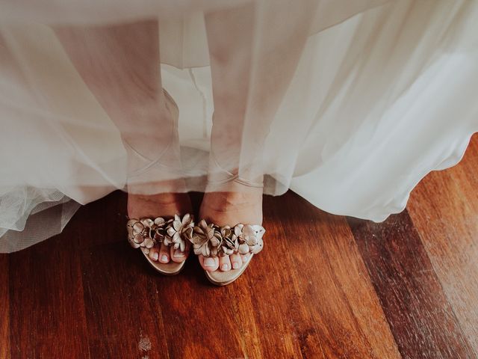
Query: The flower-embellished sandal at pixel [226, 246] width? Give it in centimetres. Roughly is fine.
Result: roughly 10 cm
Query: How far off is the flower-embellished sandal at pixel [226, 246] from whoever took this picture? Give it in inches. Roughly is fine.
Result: roughly 39 in
